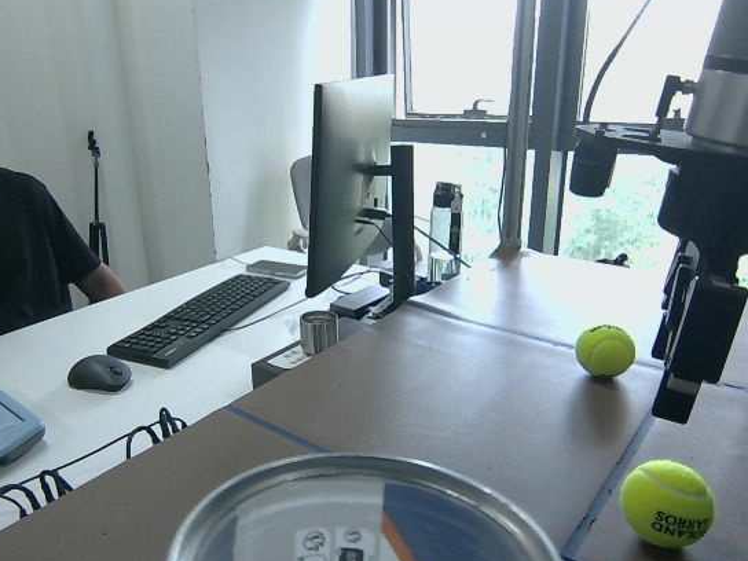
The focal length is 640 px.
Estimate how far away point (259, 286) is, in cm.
139.3
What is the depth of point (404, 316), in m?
1.000
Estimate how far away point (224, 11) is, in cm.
219.3
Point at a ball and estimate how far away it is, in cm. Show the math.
Location: (667, 501)
Edge pixels: (638, 533), (698, 473)
Apparent size = √((698 - 638)² + (533 - 473)²) = 85 px
Real size ≈ 6.8 cm
Depth = focal length × real size / apparent size = 640 × 6.8 / 85 = 51.2 cm
